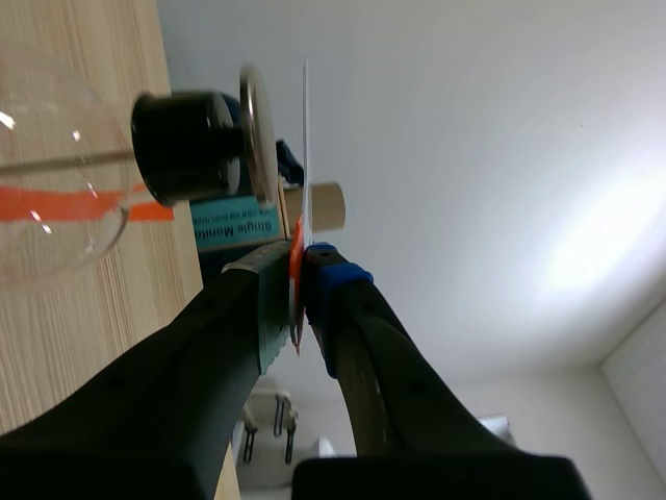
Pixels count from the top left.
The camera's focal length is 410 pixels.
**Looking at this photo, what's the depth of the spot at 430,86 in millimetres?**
~966 millimeters

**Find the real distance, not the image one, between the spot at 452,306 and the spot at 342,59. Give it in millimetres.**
~1125 millimeters

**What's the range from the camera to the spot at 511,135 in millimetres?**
~1086 millimeters

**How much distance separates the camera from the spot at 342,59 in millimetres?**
~902 millimeters

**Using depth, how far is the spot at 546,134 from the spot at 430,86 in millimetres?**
~376 millimeters

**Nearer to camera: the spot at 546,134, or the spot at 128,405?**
the spot at 128,405

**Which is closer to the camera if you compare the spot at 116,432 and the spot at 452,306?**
the spot at 116,432

